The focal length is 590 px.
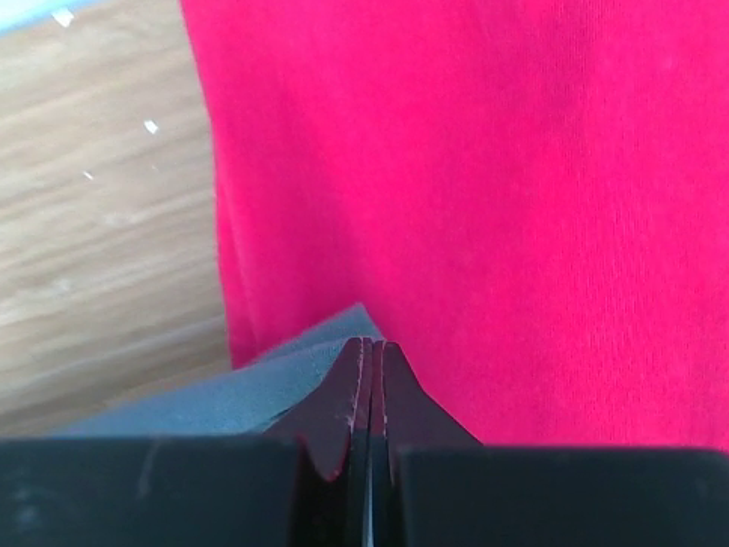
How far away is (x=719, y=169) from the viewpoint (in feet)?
0.473

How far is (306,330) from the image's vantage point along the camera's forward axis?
16.9 centimetres

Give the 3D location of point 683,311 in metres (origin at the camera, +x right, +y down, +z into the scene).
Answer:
(0.081, 0.010, 0.146)

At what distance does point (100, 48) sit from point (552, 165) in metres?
0.184

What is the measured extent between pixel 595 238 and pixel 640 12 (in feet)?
0.190

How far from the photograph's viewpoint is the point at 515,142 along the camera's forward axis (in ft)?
0.516

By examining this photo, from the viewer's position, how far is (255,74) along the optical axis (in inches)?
6.74

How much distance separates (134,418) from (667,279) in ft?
0.560

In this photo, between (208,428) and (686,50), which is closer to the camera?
(686,50)

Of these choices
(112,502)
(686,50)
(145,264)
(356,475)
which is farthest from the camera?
(145,264)

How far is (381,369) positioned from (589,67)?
0.318 feet

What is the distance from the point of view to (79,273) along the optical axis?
0.238m

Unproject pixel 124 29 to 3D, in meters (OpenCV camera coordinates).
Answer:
(-0.094, -0.096, 0.235)

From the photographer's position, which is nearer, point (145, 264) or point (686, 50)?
point (686, 50)

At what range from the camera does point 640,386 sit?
0.489 ft

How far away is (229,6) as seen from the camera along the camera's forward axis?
17.0cm

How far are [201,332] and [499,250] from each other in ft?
0.428

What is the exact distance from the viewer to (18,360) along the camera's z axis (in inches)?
9.48

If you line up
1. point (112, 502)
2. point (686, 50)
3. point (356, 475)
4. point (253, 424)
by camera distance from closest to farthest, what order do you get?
point (112, 502)
point (356, 475)
point (686, 50)
point (253, 424)

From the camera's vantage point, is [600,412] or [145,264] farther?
[145,264]

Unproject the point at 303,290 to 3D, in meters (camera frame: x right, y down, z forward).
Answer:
(-0.017, 0.005, 0.169)

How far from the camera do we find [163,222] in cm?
23.6

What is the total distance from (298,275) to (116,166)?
0.370 ft
